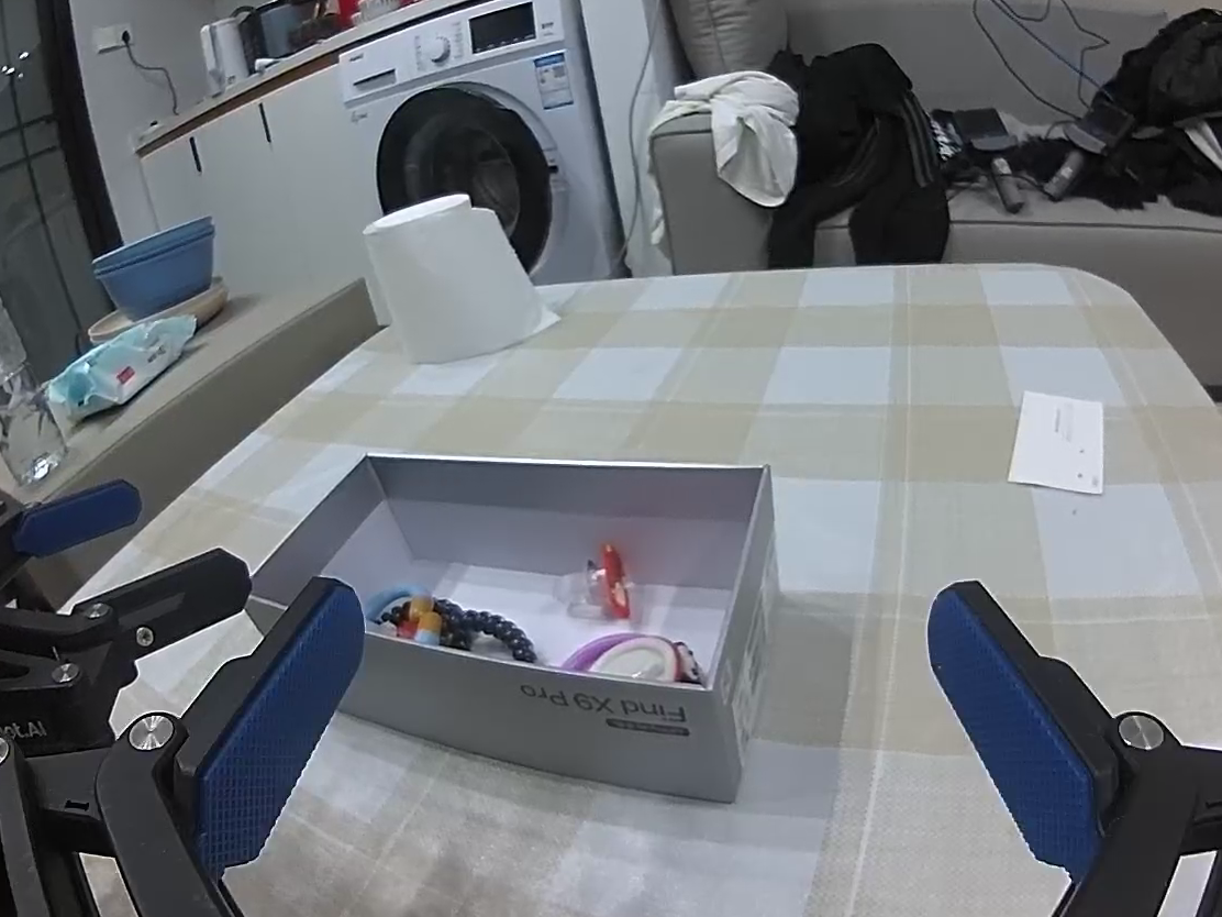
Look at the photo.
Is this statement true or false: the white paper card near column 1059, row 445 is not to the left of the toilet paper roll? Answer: true
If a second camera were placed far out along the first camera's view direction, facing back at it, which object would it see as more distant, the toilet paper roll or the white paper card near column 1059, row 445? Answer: the white paper card
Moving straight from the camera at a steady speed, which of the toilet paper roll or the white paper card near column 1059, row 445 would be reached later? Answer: the toilet paper roll
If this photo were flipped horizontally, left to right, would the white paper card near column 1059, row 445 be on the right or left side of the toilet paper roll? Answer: left
